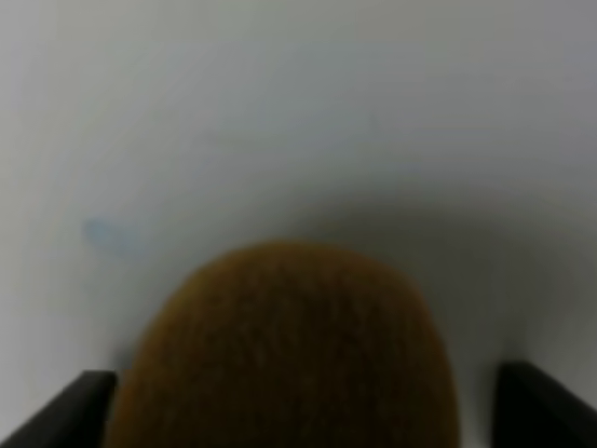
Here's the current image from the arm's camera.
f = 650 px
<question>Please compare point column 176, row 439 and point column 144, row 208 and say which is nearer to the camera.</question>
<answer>In the comparison between point column 176, row 439 and point column 144, row 208, the closer to the camera is point column 176, row 439.</answer>
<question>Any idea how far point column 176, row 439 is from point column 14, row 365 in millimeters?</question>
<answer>Measured in 3D, the distance from point column 176, row 439 to point column 14, row 365 is 47 millimetres.</answer>
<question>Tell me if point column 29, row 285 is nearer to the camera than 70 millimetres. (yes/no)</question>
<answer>no</answer>
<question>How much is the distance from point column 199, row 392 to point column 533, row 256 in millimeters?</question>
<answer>Going straight from point column 199, row 392 to point column 533, row 256 covers 62 millimetres.</answer>
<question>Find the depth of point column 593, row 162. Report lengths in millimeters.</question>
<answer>As far as I can tell, point column 593, row 162 is 109 millimetres from the camera.</answer>
